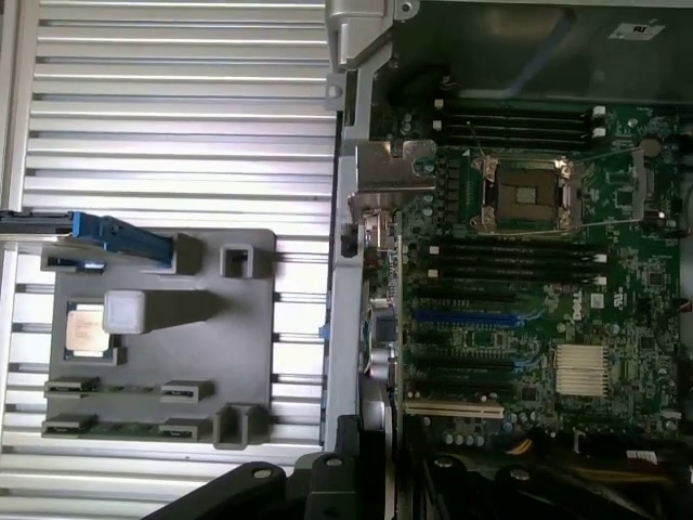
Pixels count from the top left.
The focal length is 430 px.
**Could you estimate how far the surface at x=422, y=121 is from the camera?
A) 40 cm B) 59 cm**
A

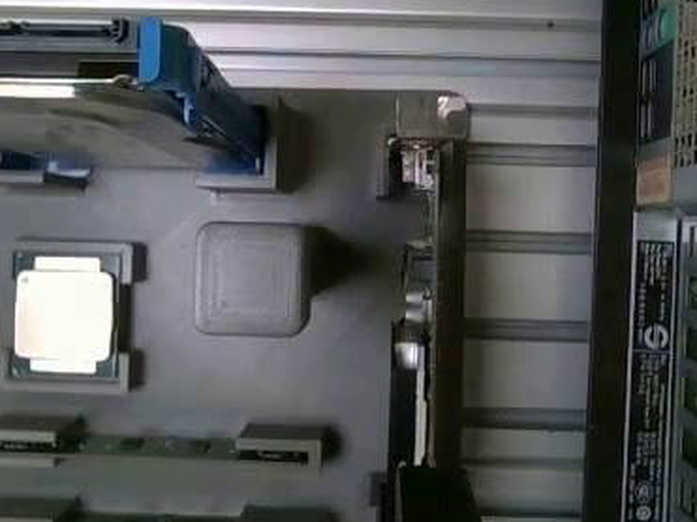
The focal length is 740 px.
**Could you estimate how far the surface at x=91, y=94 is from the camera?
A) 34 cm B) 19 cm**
B

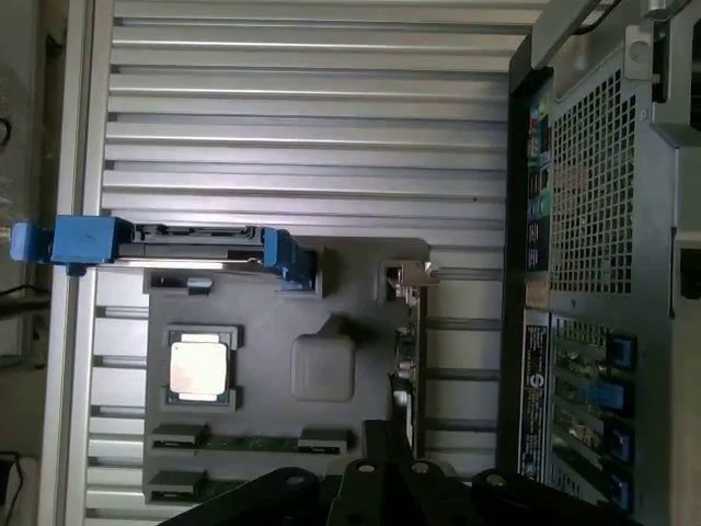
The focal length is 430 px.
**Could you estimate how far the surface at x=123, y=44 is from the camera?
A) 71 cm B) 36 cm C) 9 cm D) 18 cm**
B

